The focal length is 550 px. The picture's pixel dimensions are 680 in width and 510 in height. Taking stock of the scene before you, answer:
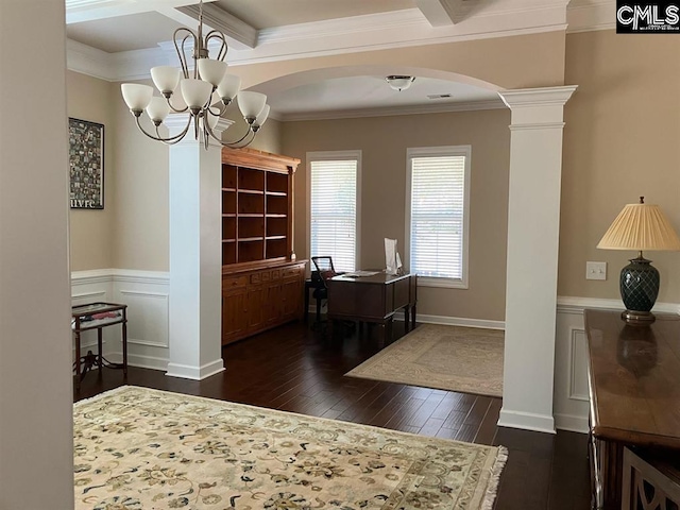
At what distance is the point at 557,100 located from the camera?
361cm

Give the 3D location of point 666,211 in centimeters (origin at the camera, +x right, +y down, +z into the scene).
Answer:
(210, -28, 356)

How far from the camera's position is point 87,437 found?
3527 millimetres

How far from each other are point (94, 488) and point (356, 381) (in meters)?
2.51

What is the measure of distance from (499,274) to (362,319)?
6.76 ft

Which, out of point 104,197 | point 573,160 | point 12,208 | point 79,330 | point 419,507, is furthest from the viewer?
point 104,197

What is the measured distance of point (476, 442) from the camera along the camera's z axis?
358cm

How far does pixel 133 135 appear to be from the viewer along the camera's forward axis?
17.0ft

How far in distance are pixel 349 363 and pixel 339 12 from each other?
3243 mm

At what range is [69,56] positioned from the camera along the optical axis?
15.8ft

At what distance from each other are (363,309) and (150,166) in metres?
2.84

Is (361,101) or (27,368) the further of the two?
(361,101)

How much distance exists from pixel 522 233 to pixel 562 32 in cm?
134

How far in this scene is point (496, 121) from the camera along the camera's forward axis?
23.5ft

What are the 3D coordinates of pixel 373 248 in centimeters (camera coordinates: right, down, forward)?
(48, -10, 795)

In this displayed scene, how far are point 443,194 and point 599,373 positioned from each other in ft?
18.4

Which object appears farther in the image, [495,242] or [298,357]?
[495,242]

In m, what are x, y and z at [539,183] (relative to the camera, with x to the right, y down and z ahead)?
(1.33, -0.48, 3.70)

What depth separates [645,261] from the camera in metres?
3.30

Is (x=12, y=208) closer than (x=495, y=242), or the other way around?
(x=12, y=208)

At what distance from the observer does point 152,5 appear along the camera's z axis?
3699 millimetres

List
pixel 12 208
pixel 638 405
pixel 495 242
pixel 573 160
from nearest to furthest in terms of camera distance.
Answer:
1. pixel 12 208
2. pixel 638 405
3. pixel 573 160
4. pixel 495 242

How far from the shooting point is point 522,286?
3.80 meters
